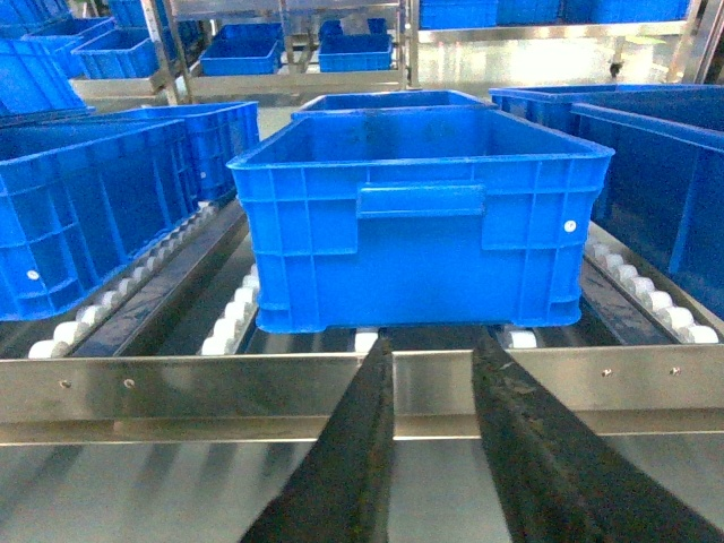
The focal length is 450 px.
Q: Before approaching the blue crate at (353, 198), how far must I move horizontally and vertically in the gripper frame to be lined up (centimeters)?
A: Left: 2.8 centimeters, down: 5.5 centimeters
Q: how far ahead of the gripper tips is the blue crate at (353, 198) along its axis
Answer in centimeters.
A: Roughly 27.3 centimeters
